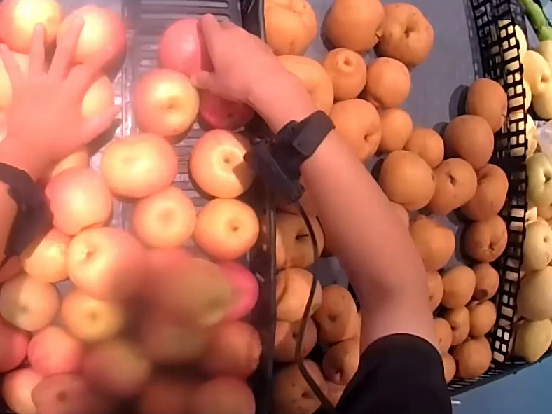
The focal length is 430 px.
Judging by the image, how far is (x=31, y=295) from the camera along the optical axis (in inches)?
17.58

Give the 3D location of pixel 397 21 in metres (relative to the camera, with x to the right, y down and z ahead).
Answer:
(0.206, -0.274, 0.618)

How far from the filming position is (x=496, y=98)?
672 mm

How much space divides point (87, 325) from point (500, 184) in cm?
67.0

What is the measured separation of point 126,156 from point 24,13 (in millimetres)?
218

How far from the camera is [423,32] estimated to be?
61.5cm

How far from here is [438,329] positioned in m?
0.65

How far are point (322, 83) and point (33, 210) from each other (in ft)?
1.25

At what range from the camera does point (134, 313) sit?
520mm

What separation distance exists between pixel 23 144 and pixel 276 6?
1.208 feet

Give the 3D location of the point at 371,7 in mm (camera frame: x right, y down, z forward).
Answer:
(153, -273, 566)

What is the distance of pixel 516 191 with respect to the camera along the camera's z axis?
0.70 meters

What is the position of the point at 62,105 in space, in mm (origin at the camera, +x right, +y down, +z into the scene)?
(-226, -108, 412)

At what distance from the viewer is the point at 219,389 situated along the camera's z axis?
1.636 feet

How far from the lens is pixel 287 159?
403 millimetres

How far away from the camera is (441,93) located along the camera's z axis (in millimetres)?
731
